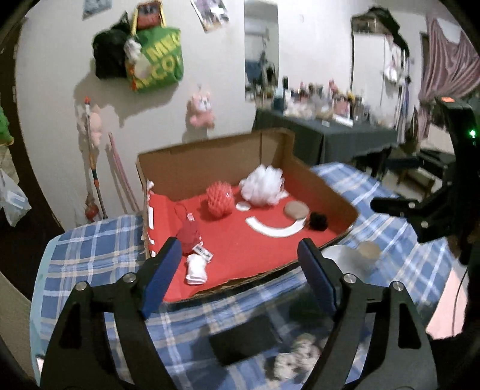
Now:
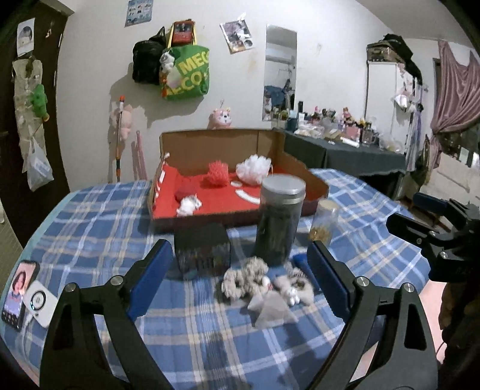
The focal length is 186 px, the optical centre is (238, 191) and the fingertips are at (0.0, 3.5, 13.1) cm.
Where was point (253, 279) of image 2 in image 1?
[304, 356]
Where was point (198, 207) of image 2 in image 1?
[209, 259]
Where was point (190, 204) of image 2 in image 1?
[200, 260]
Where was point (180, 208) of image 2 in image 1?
[190, 273]
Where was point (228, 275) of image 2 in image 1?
[280, 362]
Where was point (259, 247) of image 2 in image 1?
[296, 308]
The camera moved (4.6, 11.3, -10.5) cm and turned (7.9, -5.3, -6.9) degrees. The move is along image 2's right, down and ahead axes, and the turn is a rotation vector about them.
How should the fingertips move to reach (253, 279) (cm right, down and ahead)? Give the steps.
Match in image 1: (304, 356)
Lens distortion: too large to triangulate
Estimated depth ≈ 21.2 cm
Right of the camera ≈ 1.9 cm
Down from the camera ≈ 10.9 cm
From the fingertips = (right, down, depth) − fingertips = (1.9, 10.9, 21.2) − (0.0, 3.5, 13.1) = (1.9, 7.4, 8.1) cm
Between the fingers? no
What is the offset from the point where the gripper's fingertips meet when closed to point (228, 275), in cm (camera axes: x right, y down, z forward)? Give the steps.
Match in image 1: (280, 362)
Lens distortion: too large to triangulate
Estimated depth ≈ 21.0 cm
Right of the camera ≈ -1.2 cm
Down from the camera ≈ 10.3 cm
From the fingertips = (right, down, depth) − fingertips = (-1.2, 10.3, 21.0) − (0.0, 3.5, 13.1) = (-1.2, 6.8, 7.9) cm
Between the fingers? no
